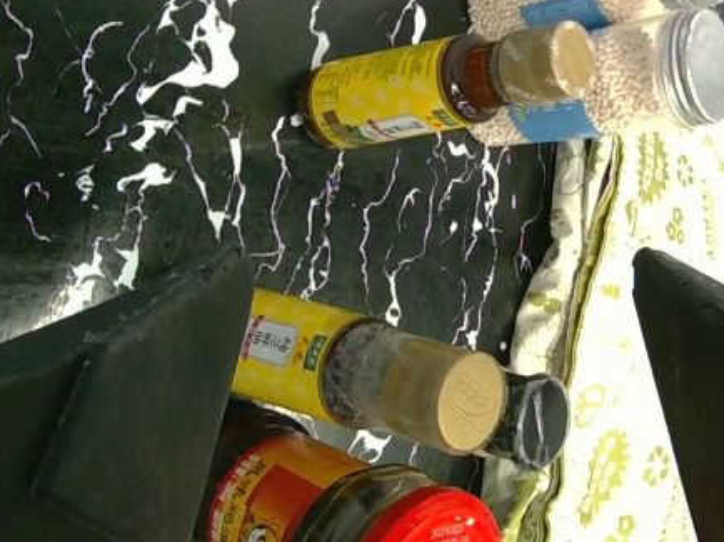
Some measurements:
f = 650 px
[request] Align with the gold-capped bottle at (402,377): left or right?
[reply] Left.
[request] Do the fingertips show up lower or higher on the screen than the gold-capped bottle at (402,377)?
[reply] Higher.
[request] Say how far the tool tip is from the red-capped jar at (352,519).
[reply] Roughly 10.2 cm.
